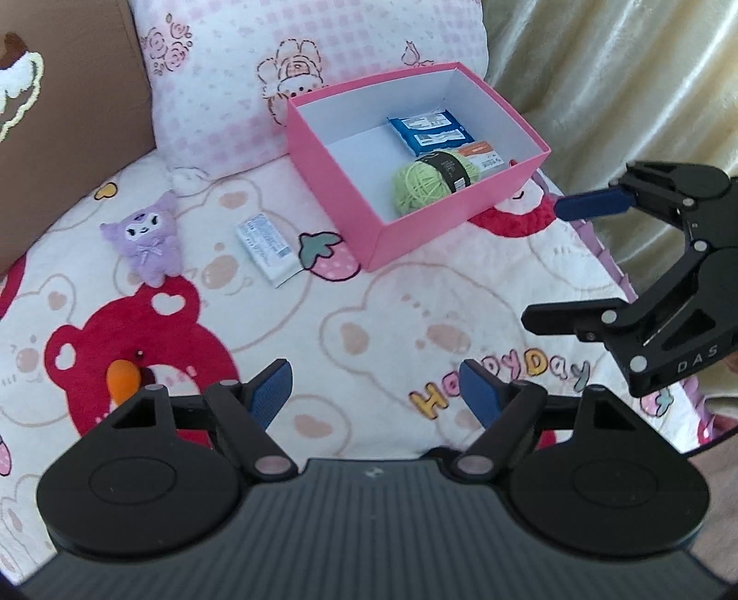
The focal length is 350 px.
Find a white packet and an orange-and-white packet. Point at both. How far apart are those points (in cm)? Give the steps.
White packet: at (268, 245), depth ≈ 38.1 cm
Orange-and-white packet: at (480, 157), depth ≈ 46.8 cm
Offset across the image ≈ 31.2 cm
Depth offset = 46.8 - 38.1 = 8.7 cm
Straight-line distance = sqrt(offset across the image^2 + depth offset^2) = sqrt(31.2^2 + 8.7^2) = 32.4 cm
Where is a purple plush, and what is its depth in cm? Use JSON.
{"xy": [148, 240], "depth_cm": 33.6}
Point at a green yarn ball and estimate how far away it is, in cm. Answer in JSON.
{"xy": [415, 185], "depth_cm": 38.2}
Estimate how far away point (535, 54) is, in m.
0.650
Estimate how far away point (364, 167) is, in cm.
46.2
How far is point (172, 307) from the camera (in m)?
0.351
